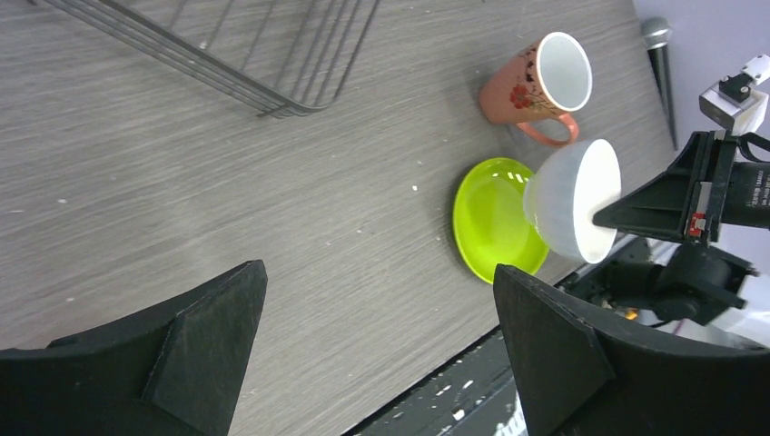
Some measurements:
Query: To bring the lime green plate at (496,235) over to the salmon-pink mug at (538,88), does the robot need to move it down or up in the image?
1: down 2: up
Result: 2: up
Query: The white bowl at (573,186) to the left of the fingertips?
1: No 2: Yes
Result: 1: No
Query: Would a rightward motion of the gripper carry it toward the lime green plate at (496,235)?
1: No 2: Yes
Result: 2: Yes
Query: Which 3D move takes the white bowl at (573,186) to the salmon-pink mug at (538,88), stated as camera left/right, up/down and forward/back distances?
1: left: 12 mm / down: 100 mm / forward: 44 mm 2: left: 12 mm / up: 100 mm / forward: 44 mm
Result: 2: left: 12 mm / up: 100 mm / forward: 44 mm
